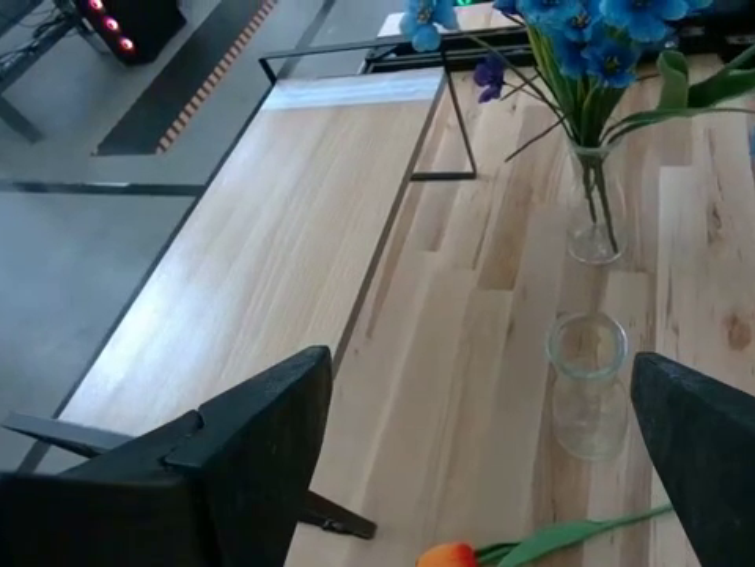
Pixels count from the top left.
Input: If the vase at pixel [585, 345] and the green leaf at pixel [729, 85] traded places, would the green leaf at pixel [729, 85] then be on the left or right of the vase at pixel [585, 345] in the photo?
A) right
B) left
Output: B
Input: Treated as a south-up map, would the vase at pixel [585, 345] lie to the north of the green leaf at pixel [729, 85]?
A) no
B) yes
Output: B
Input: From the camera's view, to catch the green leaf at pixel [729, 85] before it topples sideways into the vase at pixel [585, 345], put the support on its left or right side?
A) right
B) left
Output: B
